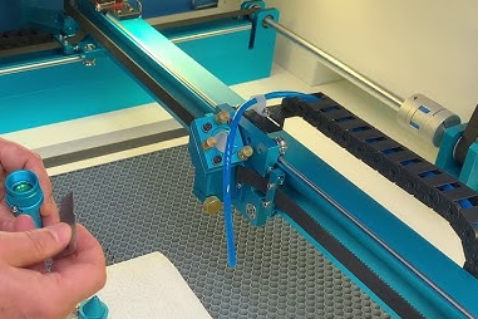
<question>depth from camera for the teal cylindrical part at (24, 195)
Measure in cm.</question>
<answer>104.4 centimetres</answer>
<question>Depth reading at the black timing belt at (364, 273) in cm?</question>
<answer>114.5 centimetres</answer>
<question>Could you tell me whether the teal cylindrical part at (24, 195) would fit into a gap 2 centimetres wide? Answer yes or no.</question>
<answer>no</answer>
